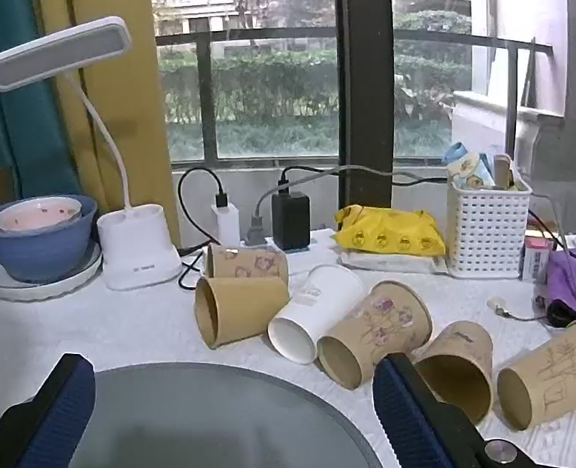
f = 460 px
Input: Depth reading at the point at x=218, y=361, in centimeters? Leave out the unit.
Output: 41.3
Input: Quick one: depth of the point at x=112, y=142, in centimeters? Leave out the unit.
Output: 51.2
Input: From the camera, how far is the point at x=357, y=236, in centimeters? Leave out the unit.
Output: 56.2
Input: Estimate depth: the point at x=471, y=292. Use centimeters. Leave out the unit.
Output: 51.3
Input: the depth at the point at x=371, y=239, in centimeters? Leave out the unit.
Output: 56.0
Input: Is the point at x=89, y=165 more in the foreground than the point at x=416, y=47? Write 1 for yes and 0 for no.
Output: 1
